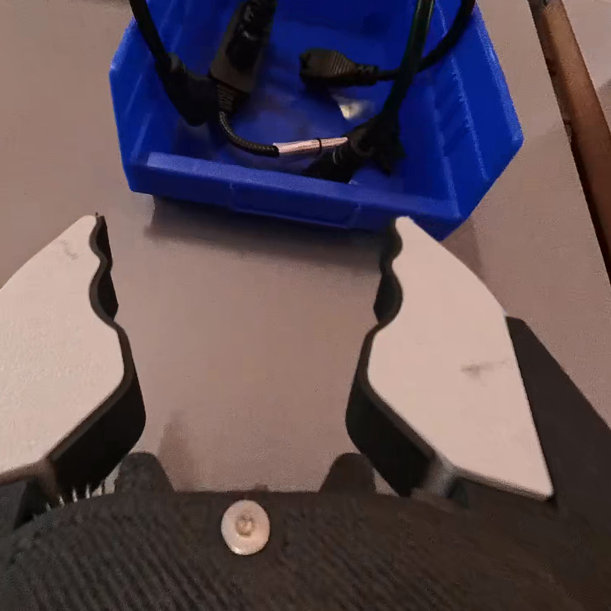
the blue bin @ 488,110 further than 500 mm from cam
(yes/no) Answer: No.
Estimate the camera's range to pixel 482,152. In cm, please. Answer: 24.2 cm.
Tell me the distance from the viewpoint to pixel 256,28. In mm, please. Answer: 277 mm.
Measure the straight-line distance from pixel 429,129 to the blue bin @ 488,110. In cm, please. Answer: 5.9 cm.
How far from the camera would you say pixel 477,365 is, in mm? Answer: 84 mm.
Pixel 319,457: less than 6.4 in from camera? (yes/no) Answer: No.
